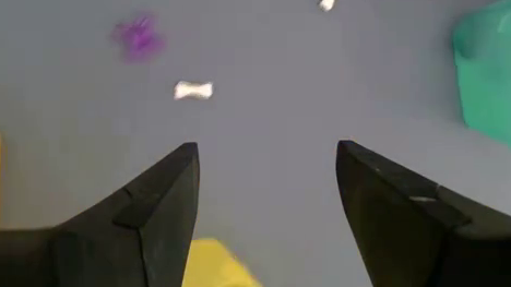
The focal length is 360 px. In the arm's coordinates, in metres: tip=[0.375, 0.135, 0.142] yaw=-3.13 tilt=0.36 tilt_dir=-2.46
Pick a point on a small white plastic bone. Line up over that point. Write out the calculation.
Small white plastic bone: pixel (187, 90)
Where the gripper would land: (190, 103)
Gap right in the image: about -0.003 m
Gap up in the image: about 0.010 m
Image right, in the arm's axes = (cos(yaw), sin(yaw)) = (cos(-3.13), sin(-3.13)) = (-1.000, -0.012)
Image up, in the arm's axes = (-sin(yaw), cos(yaw)) = (0.012, -1.000)
Move = gap right * image right + gap up * image up = -0.003 * (-1.000, -0.012) + 0.010 * (0.012, -1.000) = (0.003, -0.010) m
Goal = tip + move = (0.375, 0.135) + (0.003, -0.010) = (0.378, 0.125) m
Length of the move = sqrt(0.003^2 + (-0.010)^2) = 0.010 m
Lined up before the move (within 0.02 m)? 0.010 < 0.02, so yes
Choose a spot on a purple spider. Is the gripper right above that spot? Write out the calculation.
Purple spider: pixel (139, 37)
Where the gripper would land: (190, 103)
Gap right in the image: about -0.033 m
Gap up in the image: about 0.045 m
Image right, in the arm's axes = (cos(yaw), sin(yaw)) = (cos(-3.13), sin(-3.13)) = (-1.000, -0.012)
Image up, in the arm's axes = (-sin(yaw), cos(yaw)) = (0.012, -1.000)
Move = gap right * image right + gap up * image up = -0.033 * (-1.000, -0.012) + 0.045 * (0.012, -1.000) = (0.034, -0.045) m
Goal = tip + move = (0.375, 0.135) + (0.034, -0.045) = (0.409, 0.090) m
Length of the move = sqrt(0.034^2 + (-0.045)^2) = 0.056 m
Lined up (within 0.02 m)? 0.056 >= 0.02, so no
